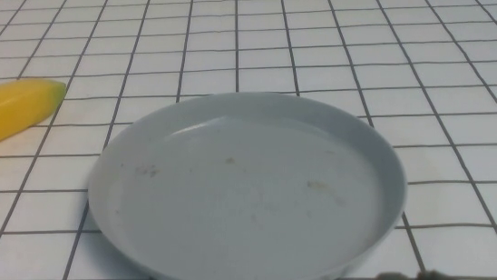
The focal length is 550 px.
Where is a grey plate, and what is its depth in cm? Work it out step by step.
Pixel: (239, 195)
Edges: (89, 191), (403, 200)
Size in the image = √((403 − 89)² + (200 − 191)²) = 314 px
Actual size ≈ 18.3 cm
Distance = focal length × actual size ÷ size in the image = 550 × 18.3 ÷ 314 = 32.1 cm
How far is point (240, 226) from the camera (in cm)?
32.3
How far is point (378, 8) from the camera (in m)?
0.548
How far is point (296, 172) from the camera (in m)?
0.358
